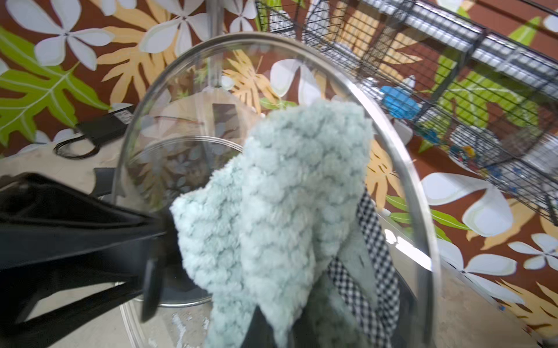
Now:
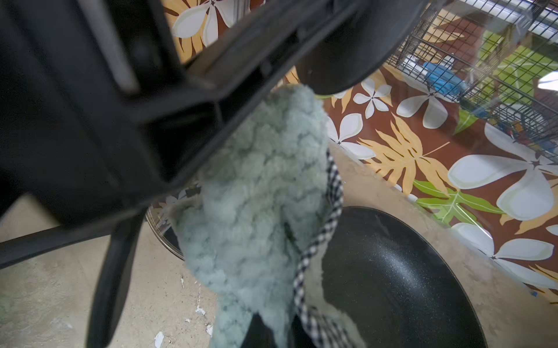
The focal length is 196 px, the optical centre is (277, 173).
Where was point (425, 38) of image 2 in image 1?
[385, 60]
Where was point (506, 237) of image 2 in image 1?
[473, 252]
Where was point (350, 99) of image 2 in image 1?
hidden
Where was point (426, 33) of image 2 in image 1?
[386, 55]
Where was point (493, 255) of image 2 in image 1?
[463, 269]
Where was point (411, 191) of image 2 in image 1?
[385, 206]
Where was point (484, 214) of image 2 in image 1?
[452, 230]
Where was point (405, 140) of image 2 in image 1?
[376, 156]
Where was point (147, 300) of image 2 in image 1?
[93, 335]
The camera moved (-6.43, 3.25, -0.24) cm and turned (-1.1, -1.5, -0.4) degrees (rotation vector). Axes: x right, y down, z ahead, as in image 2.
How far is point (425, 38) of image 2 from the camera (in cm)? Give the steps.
Same point in image 1: (385, 60)
Lens distortion: small, but non-square pixels can throw off triangulation
Depth by eye ≈ 40.5 cm
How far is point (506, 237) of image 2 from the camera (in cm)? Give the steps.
Same point in image 1: (473, 252)
Lens distortion: small
Corrected for the turn = (473, 252) rotated by (1.1, 1.5, 0.4) degrees = (481, 251)
Shift in x = 481 - 506 = -25 px
Pixels from centre = 481 - 277 = 204 px
Depth = (focal length * move right - pixels from centre * move ahead) / shift = (196 * (-6.43) - 204 * (-0.24)) / (-25) = (-1260.28 - (-48.96)) / (-25) = -1211.32 / (-25) = 48.5 cm
